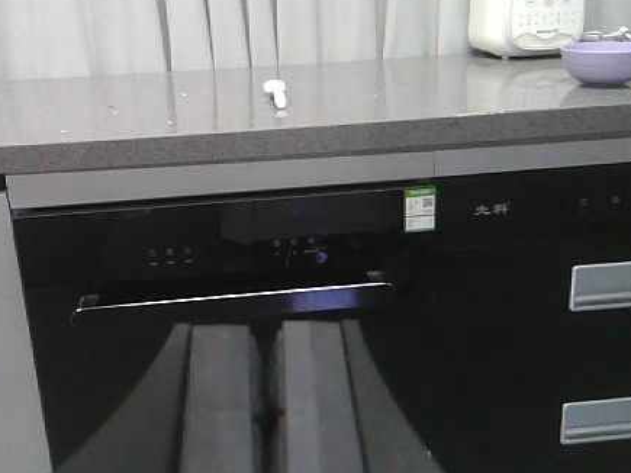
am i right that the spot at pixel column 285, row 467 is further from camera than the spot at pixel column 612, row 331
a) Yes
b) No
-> b)
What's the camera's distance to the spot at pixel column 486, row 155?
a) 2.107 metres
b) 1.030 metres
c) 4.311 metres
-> b)
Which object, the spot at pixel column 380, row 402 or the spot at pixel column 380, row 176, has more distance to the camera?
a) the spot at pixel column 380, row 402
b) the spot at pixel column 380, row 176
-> b)
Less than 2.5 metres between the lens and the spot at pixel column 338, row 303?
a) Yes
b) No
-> a)
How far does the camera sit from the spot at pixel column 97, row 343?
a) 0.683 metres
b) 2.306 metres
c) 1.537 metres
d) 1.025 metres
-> d)
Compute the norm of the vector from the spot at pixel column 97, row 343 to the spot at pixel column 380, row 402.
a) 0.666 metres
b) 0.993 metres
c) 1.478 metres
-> b)
